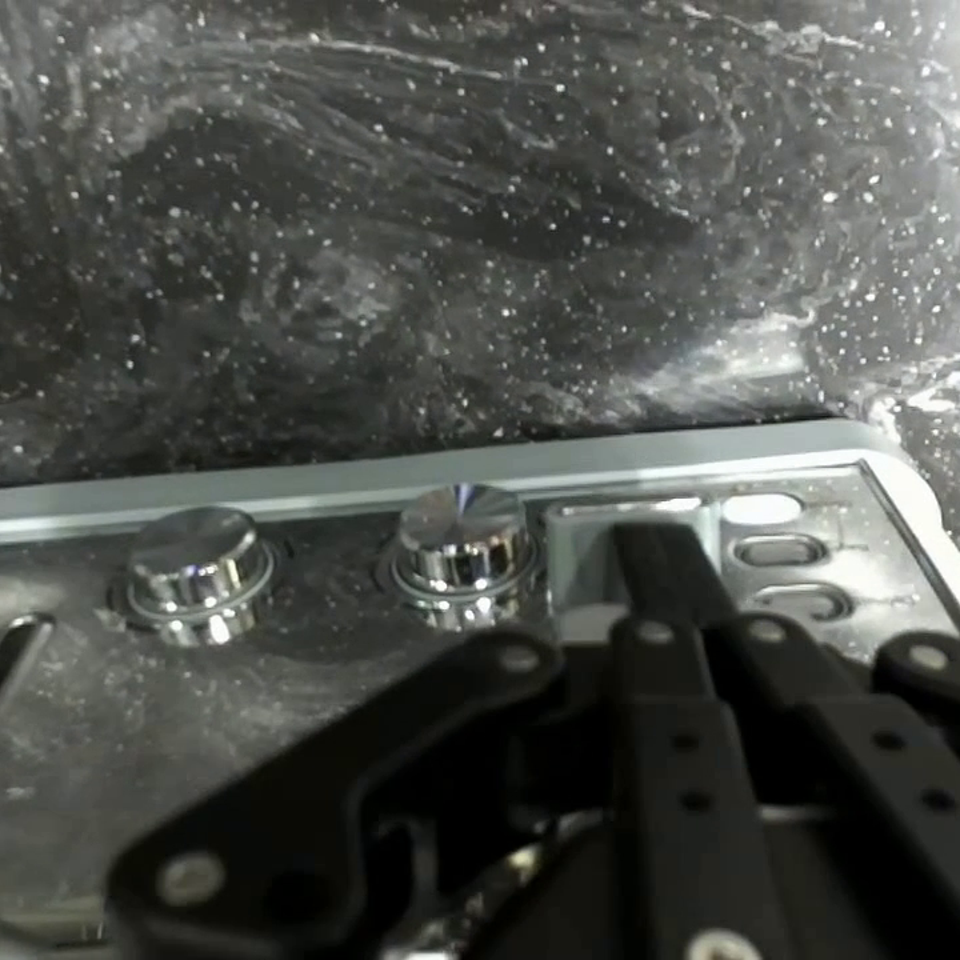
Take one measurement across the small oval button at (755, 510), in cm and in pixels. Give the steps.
Real size ≈ 1.7 cm
Edges: (723, 510), (802, 510)
Size in pixels = 802 - 723 = 79 px
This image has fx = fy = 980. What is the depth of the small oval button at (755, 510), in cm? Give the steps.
Depth = focal length * real size / size in pixels = 980 * 1.7 / 79 = 21.1 cm
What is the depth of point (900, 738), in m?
0.098
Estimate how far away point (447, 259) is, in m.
0.228
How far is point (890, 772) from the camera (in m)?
0.092
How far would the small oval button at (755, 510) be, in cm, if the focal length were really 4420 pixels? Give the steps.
Depth = focal length * real size / size in pixels = 4420 * 1.7 / 79 = 95.1 cm
